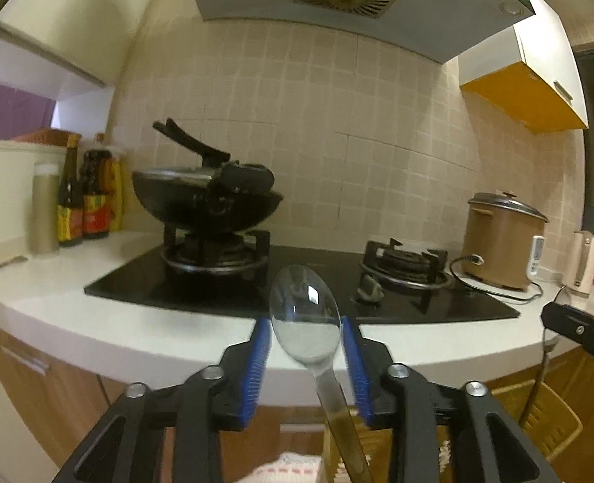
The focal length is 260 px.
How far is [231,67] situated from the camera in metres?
0.69

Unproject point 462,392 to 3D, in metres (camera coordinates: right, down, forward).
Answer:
(0.051, 0.046, 0.059)

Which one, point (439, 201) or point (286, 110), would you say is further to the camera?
point (439, 201)

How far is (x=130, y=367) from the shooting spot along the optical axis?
20.2 centimetres

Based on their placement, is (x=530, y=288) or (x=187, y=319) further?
(x=530, y=288)

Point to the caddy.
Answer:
(561, 423)

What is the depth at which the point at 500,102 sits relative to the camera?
2.368ft

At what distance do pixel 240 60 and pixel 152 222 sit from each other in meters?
0.59

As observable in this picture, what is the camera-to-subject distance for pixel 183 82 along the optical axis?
0.68 meters

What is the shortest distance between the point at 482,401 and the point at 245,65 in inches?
35.87

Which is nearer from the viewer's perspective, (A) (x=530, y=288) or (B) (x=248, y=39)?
(A) (x=530, y=288)

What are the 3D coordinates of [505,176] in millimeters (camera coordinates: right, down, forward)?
(876, -296, 830)

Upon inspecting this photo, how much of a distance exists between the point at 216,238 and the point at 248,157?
1.208 feet

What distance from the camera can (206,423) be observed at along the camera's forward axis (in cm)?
5.3

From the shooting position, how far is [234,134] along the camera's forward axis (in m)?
0.73

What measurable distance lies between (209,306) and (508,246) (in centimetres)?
70.6

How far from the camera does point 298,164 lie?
0.77m

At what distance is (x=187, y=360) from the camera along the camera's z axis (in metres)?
0.20
